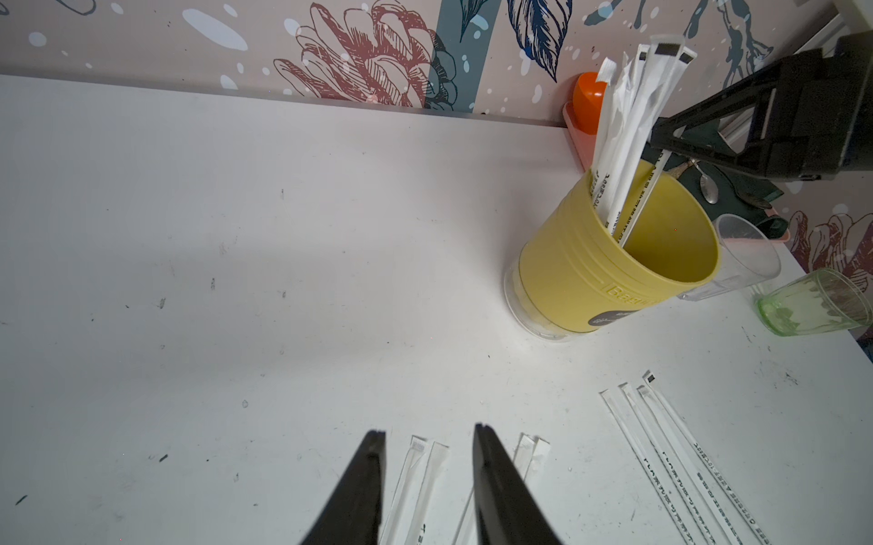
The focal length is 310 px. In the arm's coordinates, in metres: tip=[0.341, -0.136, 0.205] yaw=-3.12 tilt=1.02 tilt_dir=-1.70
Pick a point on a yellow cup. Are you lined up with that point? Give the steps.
Yellow cup: at (590, 264)
Where the gripper would land if it went straight down: (376, 451)
Offset right in the picture ≈ 0.139 m
Offset up in the picture ≈ 0.114 m
Picture right, in the arm's axes = (cos(yaw), sin(yaw)) = (cos(-3.12), sin(-3.12)) = (-1.000, -0.022)
Picture up, in the arm's axes = (-sin(yaw), cos(yaw)) = (0.022, -1.000)
Move = offset right × picture right + offset up × picture up = 0.139 × (-1.000, -0.022) + 0.114 × (0.022, -1.000) = (-0.136, -0.117) m
Goal = tip + move = (0.341, -0.136) + (-0.136, -0.117) = (0.205, -0.253) m
Length of the move = √((-0.136)² + (-0.117)²) = 0.179 m
Lined up (within 0.02 m)? 0.179 ≥ 0.02, so no
